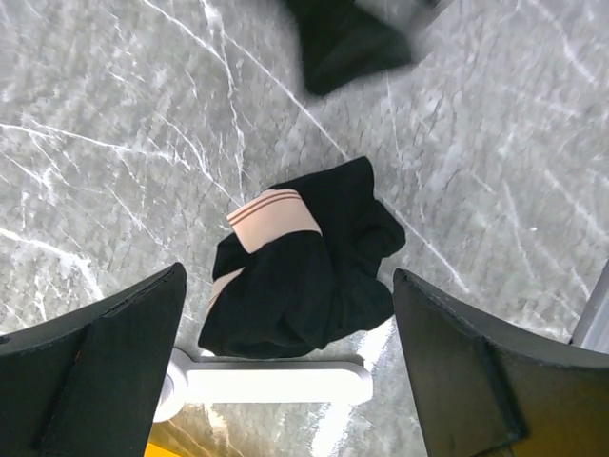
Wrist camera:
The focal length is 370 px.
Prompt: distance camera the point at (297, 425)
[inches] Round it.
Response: 13 inches

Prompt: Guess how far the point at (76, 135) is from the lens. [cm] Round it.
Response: 35 centimetres

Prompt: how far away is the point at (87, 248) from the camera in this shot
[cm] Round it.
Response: 35 centimetres

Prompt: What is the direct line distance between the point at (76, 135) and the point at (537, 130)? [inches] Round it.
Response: 17 inches

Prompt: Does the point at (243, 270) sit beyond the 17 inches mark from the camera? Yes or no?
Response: no

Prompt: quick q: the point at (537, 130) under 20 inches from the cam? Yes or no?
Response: yes

